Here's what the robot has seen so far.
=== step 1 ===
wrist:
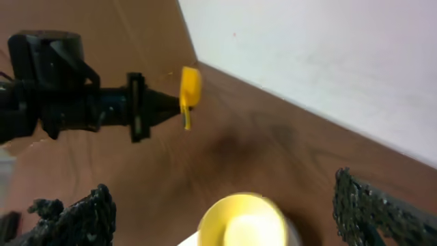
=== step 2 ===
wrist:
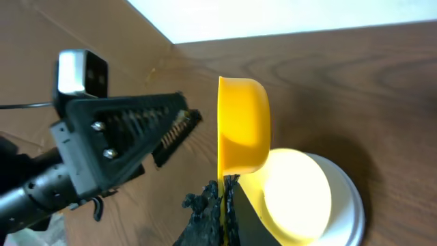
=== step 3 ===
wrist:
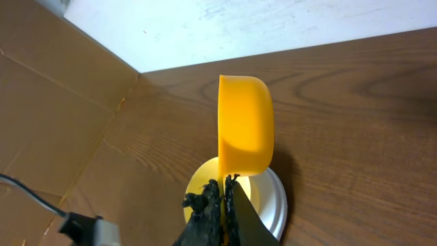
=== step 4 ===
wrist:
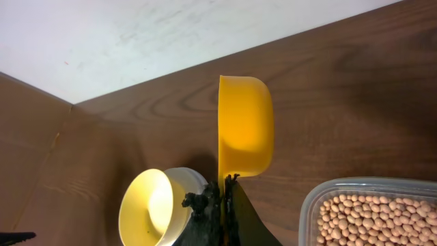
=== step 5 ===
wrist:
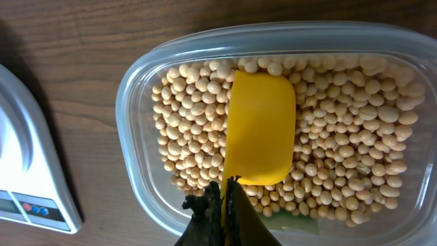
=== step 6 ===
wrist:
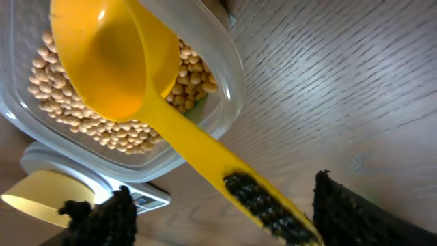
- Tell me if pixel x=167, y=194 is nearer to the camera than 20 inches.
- yes
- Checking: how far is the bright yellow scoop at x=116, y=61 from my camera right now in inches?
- 4.7 inches
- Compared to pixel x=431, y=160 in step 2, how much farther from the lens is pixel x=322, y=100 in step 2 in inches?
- 5.0 inches
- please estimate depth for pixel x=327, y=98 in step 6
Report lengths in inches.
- 6.6 inches
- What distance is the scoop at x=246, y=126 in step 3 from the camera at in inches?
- 4.0 inches
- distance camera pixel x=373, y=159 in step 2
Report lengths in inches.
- 11.3 inches
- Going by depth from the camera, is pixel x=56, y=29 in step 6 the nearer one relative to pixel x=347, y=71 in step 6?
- yes
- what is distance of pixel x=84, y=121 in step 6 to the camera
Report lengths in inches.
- 6.5 inches
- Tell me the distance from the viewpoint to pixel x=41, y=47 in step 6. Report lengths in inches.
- 5.1 inches
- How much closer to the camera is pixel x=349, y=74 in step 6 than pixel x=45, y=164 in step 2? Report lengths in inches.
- 1.5 inches
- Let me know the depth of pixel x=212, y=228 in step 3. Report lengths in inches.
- 2.6 inches
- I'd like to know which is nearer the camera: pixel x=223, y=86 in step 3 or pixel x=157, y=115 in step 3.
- pixel x=223, y=86 in step 3
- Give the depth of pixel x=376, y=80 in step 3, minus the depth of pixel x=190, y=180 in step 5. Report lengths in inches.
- 7.5 inches
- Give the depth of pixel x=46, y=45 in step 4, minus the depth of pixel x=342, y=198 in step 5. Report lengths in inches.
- 18.4 inches
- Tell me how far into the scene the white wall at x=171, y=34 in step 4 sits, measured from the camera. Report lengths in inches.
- 18.5 inches
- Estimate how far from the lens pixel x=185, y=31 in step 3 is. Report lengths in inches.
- 22.9 inches
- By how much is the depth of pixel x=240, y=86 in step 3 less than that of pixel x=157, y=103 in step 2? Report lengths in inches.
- 2.2 inches
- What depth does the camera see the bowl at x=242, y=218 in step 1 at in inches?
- 13.6 inches
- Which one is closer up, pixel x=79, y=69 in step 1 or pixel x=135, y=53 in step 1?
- pixel x=79, y=69 in step 1
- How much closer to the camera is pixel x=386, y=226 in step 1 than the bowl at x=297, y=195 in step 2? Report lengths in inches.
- 8.5 inches
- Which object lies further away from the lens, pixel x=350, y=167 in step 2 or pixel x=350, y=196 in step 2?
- pixel x=350, y=167 in step 2
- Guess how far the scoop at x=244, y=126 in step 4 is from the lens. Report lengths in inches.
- 3.9 inches
